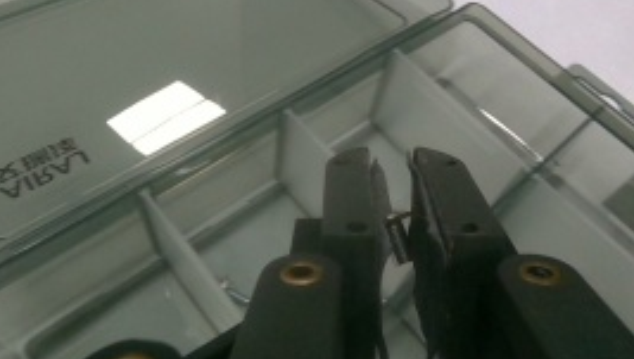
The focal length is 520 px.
measured depth of the spot at pixel (224, 212): 7.2 in
measured depth of the spot at pixel (96, 250): 6.7 in
measured depth of the spot at pixel (195, 336): 6.3 in
measured depth of the spot at pixel (511, 224): 7.0 in
